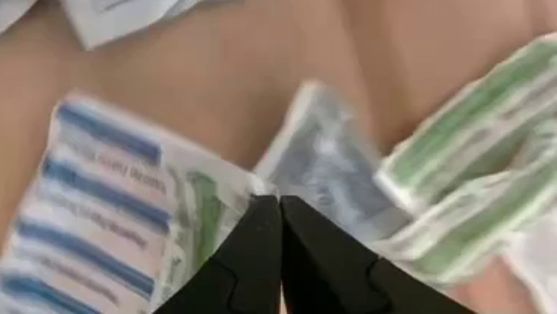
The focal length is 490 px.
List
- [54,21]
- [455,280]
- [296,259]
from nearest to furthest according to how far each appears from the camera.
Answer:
[296,259] < [54,21] < [455,280]

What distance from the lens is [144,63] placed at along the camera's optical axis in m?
0.117

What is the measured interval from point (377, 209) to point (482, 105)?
0.123 feet

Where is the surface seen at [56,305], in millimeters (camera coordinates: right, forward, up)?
(-60, 128, -40)

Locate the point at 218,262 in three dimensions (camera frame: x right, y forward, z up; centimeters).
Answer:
(-0.9, 7.4, -1.6)

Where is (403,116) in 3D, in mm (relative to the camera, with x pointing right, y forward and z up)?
(32, 127, 10)

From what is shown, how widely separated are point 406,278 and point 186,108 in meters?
0.071

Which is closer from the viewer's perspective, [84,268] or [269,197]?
[269,197]

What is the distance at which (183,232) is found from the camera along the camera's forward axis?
0.126m

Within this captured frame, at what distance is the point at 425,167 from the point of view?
129mm

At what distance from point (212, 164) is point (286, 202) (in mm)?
27

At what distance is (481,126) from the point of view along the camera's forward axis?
5.08 inches

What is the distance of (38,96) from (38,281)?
49 mm

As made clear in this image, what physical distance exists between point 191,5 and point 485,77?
75 millimetres

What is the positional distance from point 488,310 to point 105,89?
0.119 m

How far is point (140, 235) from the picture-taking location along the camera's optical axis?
0.413 feet

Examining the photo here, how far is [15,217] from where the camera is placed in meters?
0.122

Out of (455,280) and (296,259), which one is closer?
(296,259)

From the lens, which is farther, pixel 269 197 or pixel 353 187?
pixel 353 187

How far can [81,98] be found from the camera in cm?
11.7

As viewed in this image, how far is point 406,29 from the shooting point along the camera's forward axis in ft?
0.400

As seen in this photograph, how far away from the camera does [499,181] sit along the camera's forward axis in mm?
131

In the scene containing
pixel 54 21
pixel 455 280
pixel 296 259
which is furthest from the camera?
pixel 455 280
